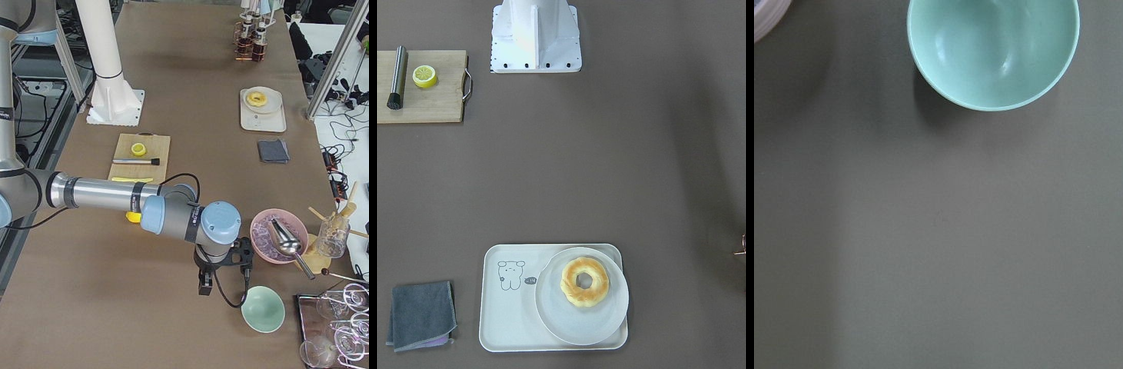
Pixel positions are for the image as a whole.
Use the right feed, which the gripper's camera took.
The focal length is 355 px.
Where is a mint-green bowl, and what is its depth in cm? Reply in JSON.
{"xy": [992, 50], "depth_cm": 33.1}
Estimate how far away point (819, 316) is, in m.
0.351
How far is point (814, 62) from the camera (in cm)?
33.4
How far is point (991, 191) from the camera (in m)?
0.345
